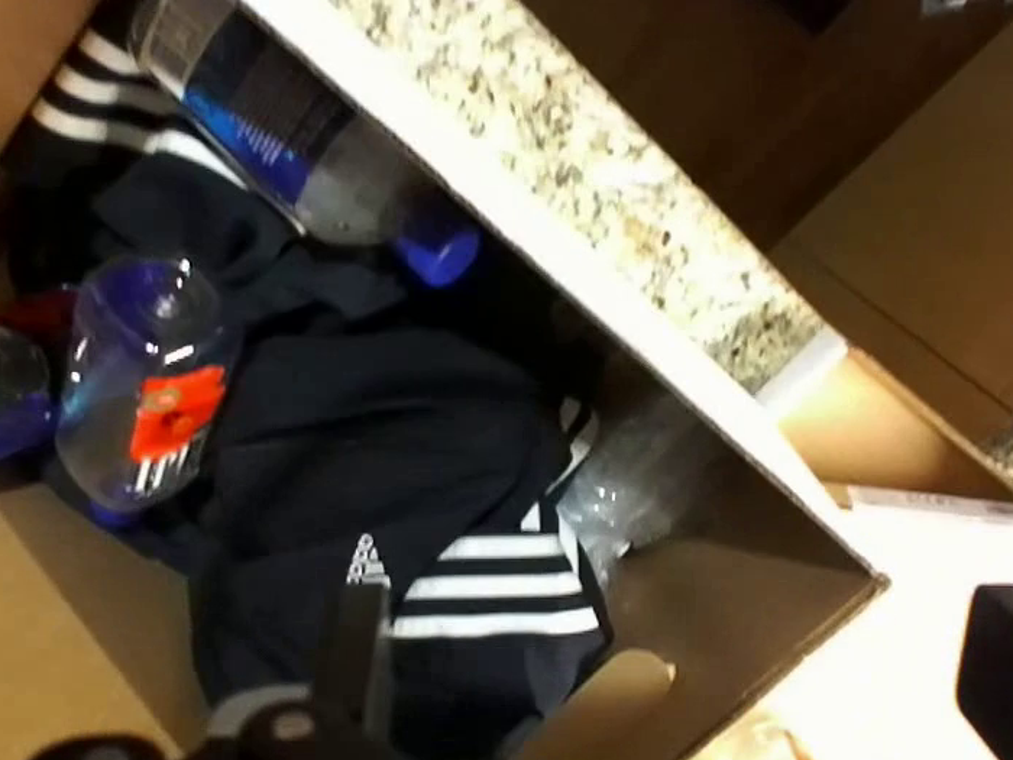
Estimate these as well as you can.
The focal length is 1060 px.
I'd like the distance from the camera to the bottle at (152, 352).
46cm
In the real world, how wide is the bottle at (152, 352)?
7cm
